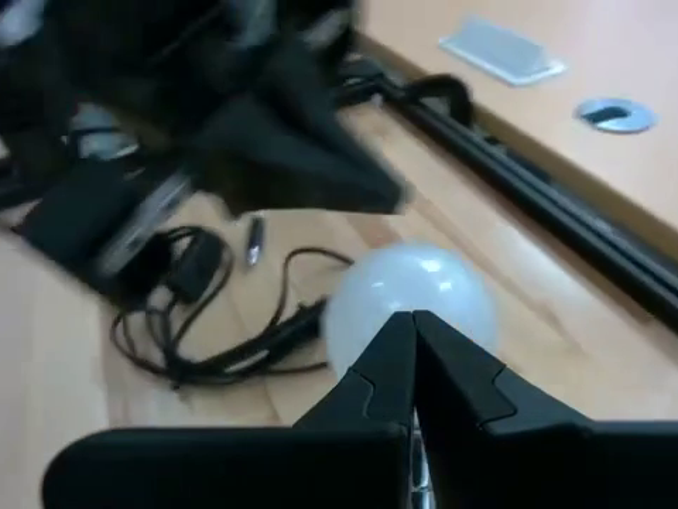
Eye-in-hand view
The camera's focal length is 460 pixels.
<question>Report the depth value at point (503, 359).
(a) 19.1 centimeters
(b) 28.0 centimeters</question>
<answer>(b)</answer>
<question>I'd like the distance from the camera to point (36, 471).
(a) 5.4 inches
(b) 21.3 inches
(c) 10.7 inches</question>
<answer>(c)</answer>
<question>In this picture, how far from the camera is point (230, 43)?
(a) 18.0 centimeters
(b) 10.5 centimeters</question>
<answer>(a)</answer>
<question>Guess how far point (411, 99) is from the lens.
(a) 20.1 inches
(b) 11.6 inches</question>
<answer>(a)</answer>
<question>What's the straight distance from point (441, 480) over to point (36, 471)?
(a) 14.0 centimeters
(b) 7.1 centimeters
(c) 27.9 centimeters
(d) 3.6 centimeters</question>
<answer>(c)</answer>
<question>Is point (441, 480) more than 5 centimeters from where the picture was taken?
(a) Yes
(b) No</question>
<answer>(a)</answer>
